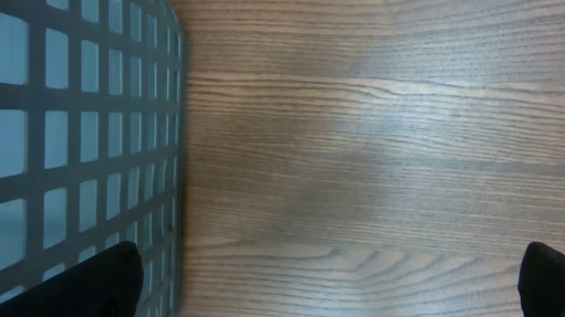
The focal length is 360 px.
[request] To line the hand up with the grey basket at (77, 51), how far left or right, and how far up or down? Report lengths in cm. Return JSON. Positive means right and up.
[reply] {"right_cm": -13.2, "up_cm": 2.9}
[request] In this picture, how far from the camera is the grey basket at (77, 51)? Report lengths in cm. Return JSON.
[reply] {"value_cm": 19.2}
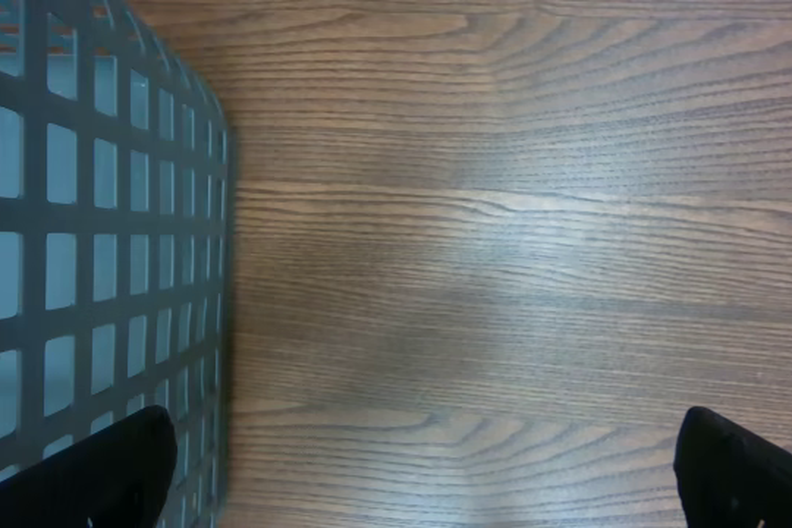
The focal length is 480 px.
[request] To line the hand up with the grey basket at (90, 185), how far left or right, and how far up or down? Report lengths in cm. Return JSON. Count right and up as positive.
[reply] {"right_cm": -13.3, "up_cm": 1.7}
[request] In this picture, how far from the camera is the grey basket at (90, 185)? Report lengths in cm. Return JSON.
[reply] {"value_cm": 19.2}
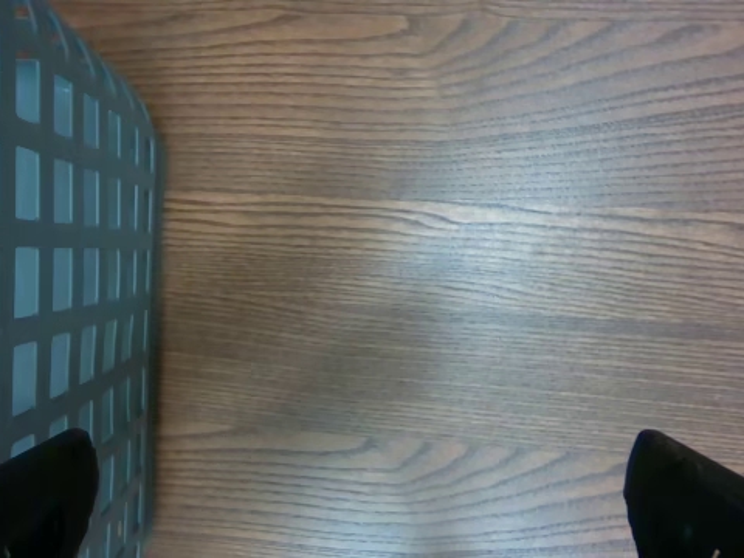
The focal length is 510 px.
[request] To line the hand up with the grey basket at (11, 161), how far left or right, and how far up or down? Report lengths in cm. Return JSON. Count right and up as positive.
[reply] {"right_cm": -13.2, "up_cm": 2.9}
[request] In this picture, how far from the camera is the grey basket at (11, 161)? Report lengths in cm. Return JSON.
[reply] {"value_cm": 19.3}
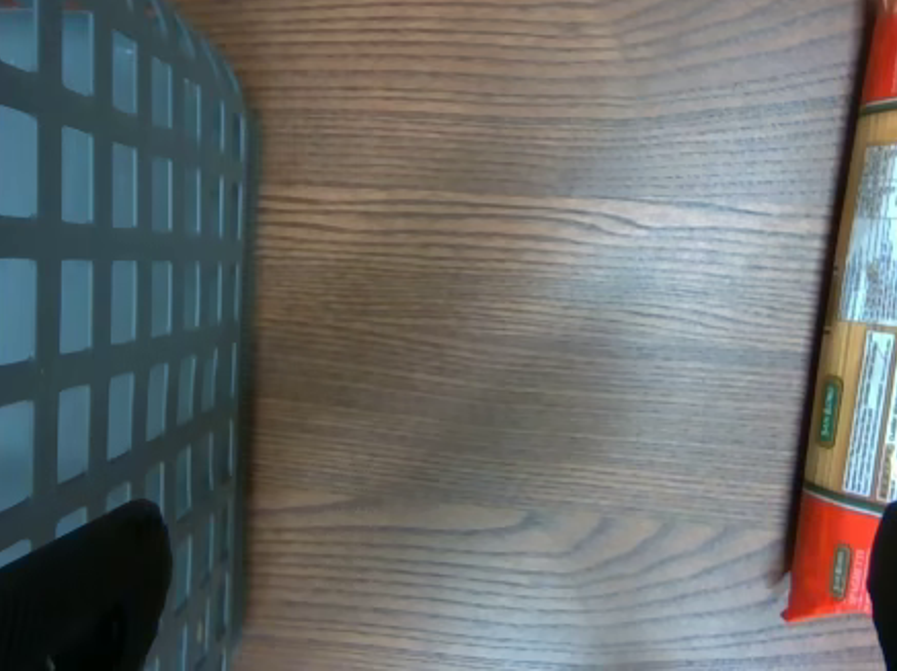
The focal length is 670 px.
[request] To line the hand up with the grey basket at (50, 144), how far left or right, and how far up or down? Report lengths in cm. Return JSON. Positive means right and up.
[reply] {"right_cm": -13.1, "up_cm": 3.0}
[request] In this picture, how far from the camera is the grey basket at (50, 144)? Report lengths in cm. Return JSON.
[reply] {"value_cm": 19.0}
